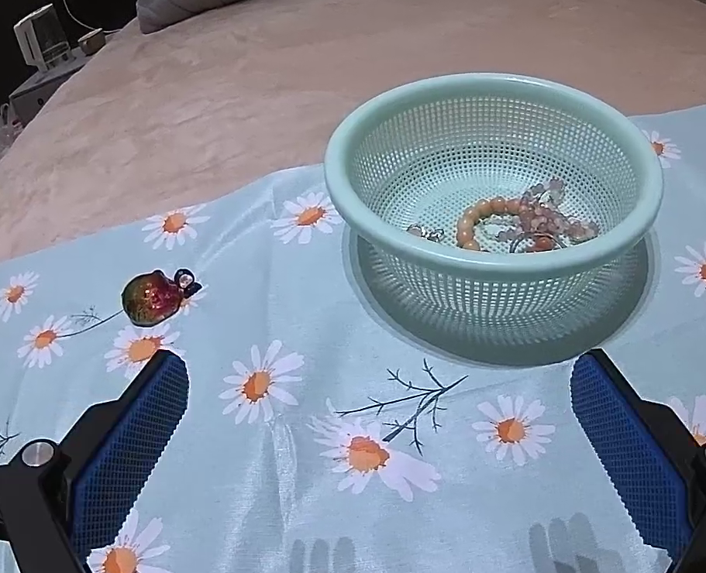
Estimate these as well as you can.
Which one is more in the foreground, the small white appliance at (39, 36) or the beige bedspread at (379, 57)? The beige bedspread
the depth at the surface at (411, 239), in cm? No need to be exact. Approximately 22 cm
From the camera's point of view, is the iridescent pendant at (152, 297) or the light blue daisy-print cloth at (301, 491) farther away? The iridescent pendant
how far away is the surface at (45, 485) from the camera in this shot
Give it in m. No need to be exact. Approximately 0.06 m
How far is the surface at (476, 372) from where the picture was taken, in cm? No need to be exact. Approximately 25 cm
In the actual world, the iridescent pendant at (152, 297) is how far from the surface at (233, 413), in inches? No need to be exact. Approximately 5 in
